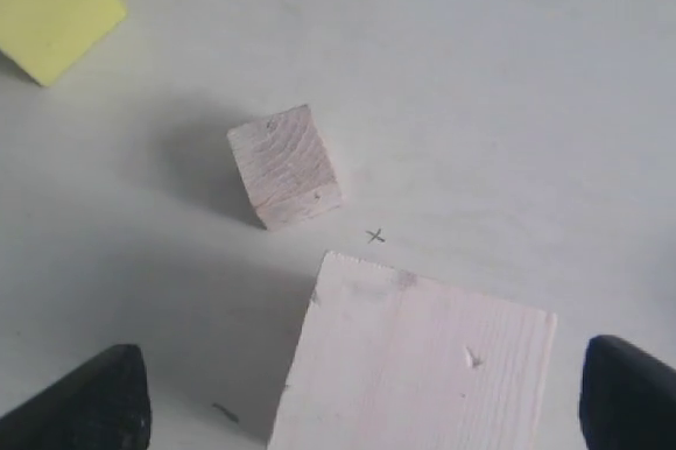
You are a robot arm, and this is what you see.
To aim directly at the medium pale bare-wood cube near (407, 419), the end effector must shift, in its own camera frame, down.
The TCP must translate sideways to align with the yellow cube near (47, 11), by 14.5 cm to the left.
To line the gripper up with the medium pale bare-wood cube near (407, 419), it needs to move 1.5 cm to the right.
In the pointing direction, the distance still to close between the jaws and the medium pale bare-wood cube near (407, 419) is 4.8 cm.
In the gripper's frame, the yellow cube near (47, 11) sits relative to its pointing line, up or down, at 7.1 cm up.
The yellow cube near (47, 11) lies ahead of the gripper tips, along the gripper axis, by 18.9 cm.
